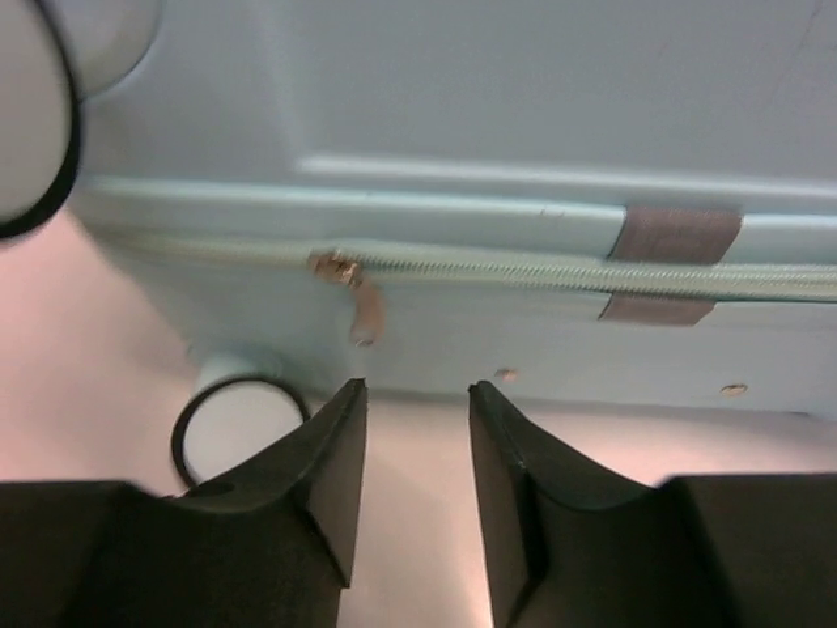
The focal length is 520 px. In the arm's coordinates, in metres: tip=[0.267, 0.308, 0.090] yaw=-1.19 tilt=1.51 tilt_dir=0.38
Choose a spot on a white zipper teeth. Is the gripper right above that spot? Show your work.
White zipper teeth: at (387, 262)
Where the gripper would land: (421, 500)
Error right in the image ~ -0.007 m
Error up in the image ~ 0.032 m
Image right, in the arm's axes = (cos(yaw), sin(yaw)) = (cos(-1.19), sin(-1.19)) = (0.372, -0.928)
Image up, in the arm's axes = (-sin(yaw), cos(yaw)) = (0.928, 0.372)
Move = error right * image right + error up * image up = -0.007 * (0.372, -0.928) + 0.032 * (0.928, 0.372) = (0.027, 0.018) m
Goal = tip + move = (0.267, 0.308) + (0.027, 0.018) = (0.294, 0.326) m
Distance to move = sqrt(0.027**2 + 0.018**2) = 0.032 m
Lined up (within 0.02 m)? 0.032 >= 0.02, so no
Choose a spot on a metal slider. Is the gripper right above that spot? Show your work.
Metal slider: at (335, 268)
Where the gripper would land: (421, 500)
Error right in the image ~ -0.022 m
Error up in the image ~ 0.030 m
Image right, in the arm's axes = (cos(yaw), sin(yaw)) = (cos(-1.19), sin(-1.19)) = (0.372, -0.928)
Image up, in the arm's axes = (-sin(yaw), cos(yaw)) = (0.928, 0.372)
Move = error right * image right + error up * image up = -0.022 * (0.372, -0.928) + 0.030 * (0.928, 0.372) = (0.020, 0.032) m
Goal = tip + move = (0.267, 0.308) + (0.020, 0.032) = (0.287, 0.340) m
Distance to move = sqrt(0.020**2 + 0.032**2) = 0.038 m
Lined up (within 0.02 m)? 0.038 >= 0.02, so no
